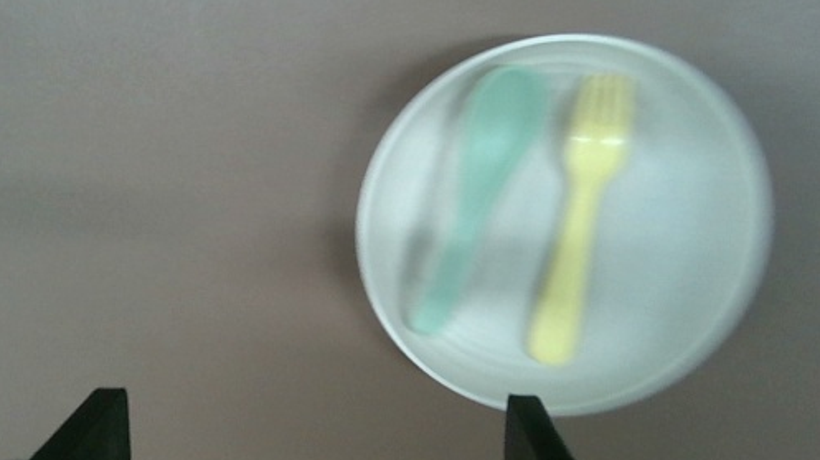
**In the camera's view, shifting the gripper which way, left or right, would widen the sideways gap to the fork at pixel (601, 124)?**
left

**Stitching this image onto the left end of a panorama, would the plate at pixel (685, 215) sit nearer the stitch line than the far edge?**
yes

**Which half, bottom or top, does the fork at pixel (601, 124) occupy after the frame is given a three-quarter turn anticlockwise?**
bottom

